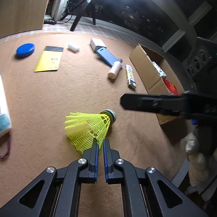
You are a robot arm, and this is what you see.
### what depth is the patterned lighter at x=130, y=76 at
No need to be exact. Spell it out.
twenty-eight centimetres

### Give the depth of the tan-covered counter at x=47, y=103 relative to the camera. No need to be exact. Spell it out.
fifteen centimetres

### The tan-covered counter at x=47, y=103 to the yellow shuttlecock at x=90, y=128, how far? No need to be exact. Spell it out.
nine centimetres

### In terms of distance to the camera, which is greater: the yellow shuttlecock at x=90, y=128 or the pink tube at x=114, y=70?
the pink tube

